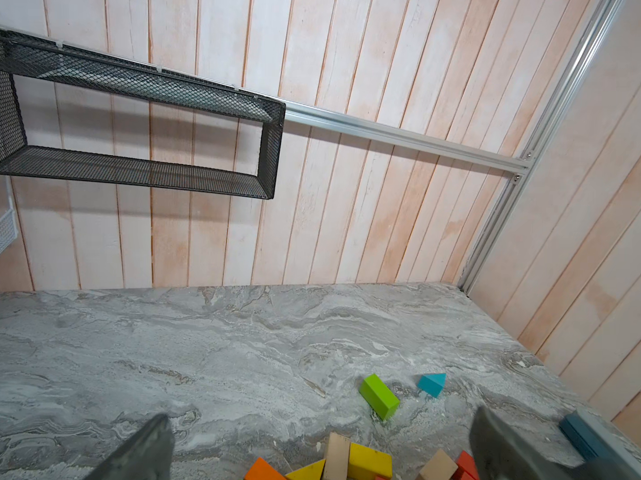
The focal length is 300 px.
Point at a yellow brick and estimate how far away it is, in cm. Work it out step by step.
Pixel: (369, 464)
Opposite edges: (349, 459), (392, 473)
Span in pixels = sqrt((392 - 349)**2 + (473 - 459)**2) = 45 px
Physical span ~ 5.7 cm
Distance = focal length * physical span / span in pixels = 300 * 5.7 / 45 = 38.0 cm
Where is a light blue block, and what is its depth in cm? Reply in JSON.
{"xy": [432, 382], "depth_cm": 53.3}
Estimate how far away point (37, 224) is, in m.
0.50
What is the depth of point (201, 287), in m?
0.64
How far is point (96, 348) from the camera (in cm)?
46.5
